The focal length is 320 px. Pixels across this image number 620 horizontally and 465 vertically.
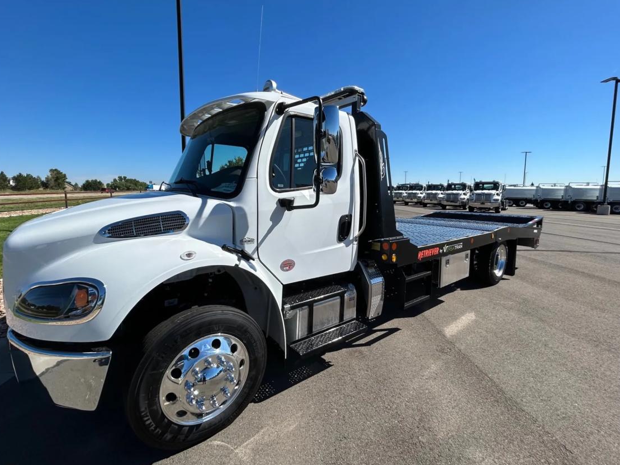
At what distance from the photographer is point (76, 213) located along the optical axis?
229 cm

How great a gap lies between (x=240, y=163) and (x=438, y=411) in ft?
8.51

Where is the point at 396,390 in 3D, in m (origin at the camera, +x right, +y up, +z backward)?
(0.77, -1.41, -2.95)

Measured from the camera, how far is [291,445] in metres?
2.32

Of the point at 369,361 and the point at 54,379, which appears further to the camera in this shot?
the point at 369,361

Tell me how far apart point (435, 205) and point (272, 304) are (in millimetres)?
34193

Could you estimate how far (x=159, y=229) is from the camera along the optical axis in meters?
2.24

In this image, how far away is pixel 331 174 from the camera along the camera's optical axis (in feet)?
8.68

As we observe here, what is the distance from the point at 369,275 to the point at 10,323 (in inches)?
117

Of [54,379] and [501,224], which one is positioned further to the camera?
[501,224]

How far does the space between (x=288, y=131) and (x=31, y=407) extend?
3.12 m

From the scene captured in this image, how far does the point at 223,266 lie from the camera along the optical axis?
2.39 metres

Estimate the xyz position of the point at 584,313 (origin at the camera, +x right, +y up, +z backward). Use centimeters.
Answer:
(397, -116, -476)

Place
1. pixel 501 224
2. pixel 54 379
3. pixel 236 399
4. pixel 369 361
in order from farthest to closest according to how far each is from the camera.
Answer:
1. pixel 501 224
2. pixel 369 361
3. pixel 236 399
4. pixel 54 379

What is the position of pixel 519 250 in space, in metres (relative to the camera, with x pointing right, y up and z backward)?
(6.40, -0.53, -9.96)

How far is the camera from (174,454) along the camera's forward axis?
2.27m

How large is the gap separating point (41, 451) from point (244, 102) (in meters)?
2.96

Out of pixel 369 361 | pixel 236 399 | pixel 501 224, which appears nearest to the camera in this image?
pixel 236 399

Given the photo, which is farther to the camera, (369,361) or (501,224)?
(501,224)

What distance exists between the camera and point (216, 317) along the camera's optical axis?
2257 mm

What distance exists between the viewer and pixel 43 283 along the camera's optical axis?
1.91 metres

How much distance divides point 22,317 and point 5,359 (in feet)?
6.44

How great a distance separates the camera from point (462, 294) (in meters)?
5.68
